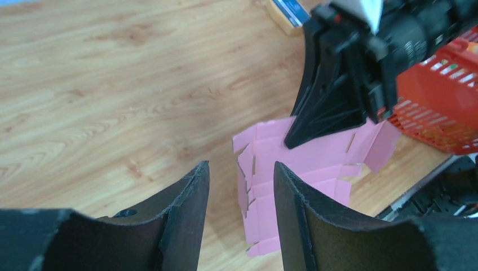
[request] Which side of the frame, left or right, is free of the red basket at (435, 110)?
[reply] left
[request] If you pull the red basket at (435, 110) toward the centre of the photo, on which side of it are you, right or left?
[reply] left
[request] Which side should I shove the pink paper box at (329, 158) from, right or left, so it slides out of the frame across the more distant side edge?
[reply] right
